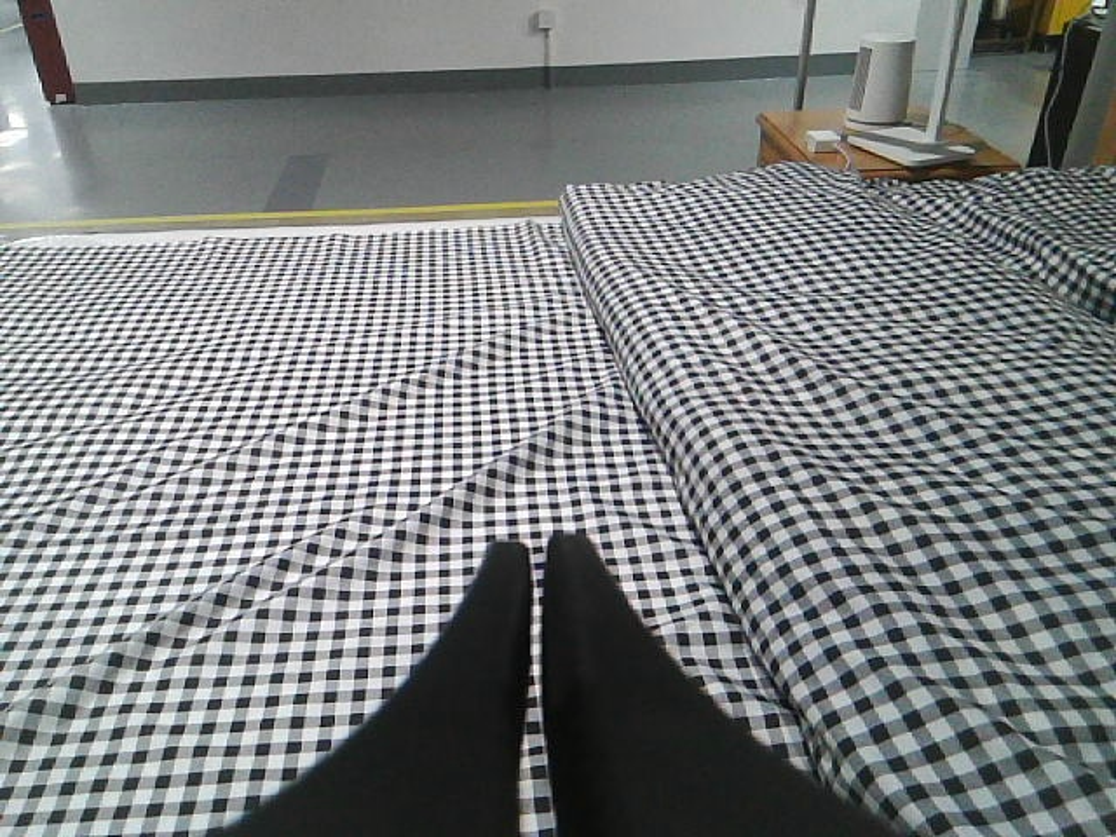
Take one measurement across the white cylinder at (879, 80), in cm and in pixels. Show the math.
Real span ≈ 11.5 cm
Opposite edges: (855, 77), (908, 85)
Span in the image = sqrt((908 - 855)^2 + (85 - 77)^2) = 54 px
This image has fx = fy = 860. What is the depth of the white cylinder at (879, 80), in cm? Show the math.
Depth = focal length * real span / span in the image = 860 * 11.5 / 54 = 183.1 cm
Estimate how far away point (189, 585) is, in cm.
75.1
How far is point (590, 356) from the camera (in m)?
1.084
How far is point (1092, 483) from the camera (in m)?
0.673
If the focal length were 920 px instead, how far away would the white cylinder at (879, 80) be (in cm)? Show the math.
Depth = focal length * real span / span in the image = 920 * 11.5 / 54 = 195.9 cm
